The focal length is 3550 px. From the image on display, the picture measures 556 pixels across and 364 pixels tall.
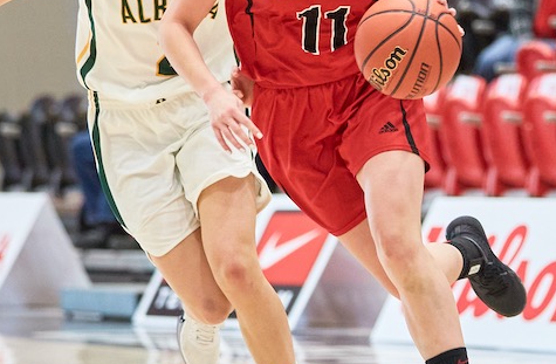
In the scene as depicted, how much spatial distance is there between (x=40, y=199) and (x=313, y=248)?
12.8 feet

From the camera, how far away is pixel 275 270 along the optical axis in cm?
1834

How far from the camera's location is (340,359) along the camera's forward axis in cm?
1519

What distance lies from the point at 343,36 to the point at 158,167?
0.94 meters

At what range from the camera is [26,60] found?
120 ft

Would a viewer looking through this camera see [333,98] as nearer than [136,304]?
Yes

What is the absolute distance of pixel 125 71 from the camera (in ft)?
33.4

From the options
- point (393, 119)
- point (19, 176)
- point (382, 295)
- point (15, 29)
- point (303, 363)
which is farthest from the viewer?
point (15, 29)

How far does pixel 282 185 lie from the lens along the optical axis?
32.3 ft

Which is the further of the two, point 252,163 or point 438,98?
point 438,98

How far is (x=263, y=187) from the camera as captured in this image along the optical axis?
10.0 meters

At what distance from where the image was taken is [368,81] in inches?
360

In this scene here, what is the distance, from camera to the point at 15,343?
17.4 meters

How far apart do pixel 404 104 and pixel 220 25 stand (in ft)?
3.58

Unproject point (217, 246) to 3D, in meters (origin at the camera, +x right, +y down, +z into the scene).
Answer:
(-0.16, 0.17, 9.52)

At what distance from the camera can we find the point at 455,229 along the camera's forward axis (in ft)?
32.7

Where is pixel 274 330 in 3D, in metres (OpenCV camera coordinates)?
(-0.01, 0.40, 9.63)

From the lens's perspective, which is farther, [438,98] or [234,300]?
[438,98]

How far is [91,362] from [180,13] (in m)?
6.30

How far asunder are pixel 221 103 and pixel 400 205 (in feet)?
1.68

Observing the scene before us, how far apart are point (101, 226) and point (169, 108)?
1376 centimetres

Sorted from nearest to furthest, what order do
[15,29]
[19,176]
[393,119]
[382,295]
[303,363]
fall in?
[393,119] < [303,363] < [382,295] < [19,176] < [15,29]

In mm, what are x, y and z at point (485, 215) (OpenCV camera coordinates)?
(953, 156, 16344)
